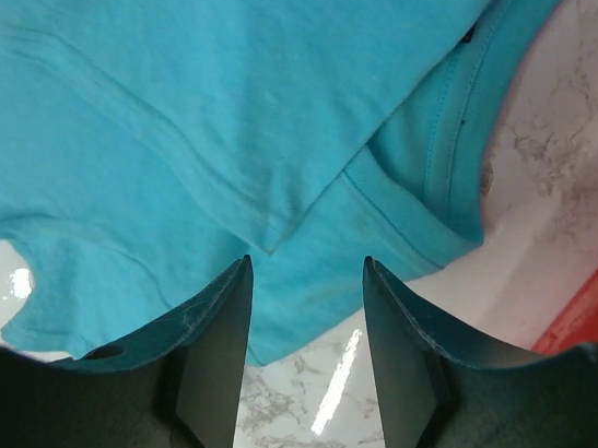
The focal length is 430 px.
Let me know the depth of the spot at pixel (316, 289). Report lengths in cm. 21.4 cm.
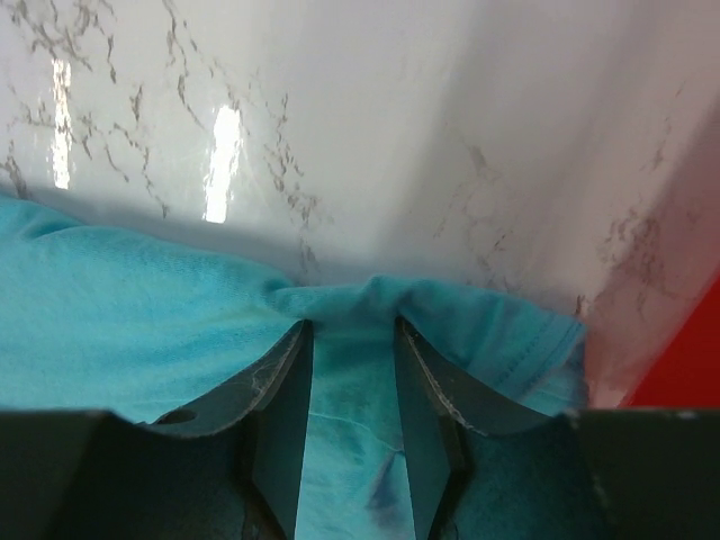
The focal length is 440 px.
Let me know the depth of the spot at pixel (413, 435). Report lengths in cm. 10.2 cm.
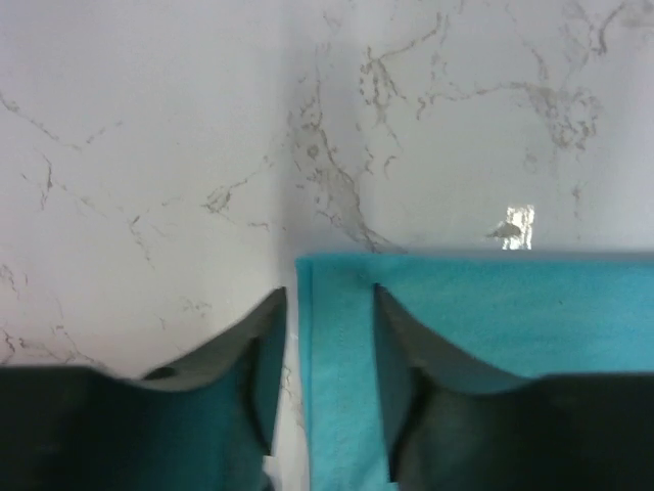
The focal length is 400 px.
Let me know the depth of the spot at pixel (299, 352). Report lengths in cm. 17.6 cm.
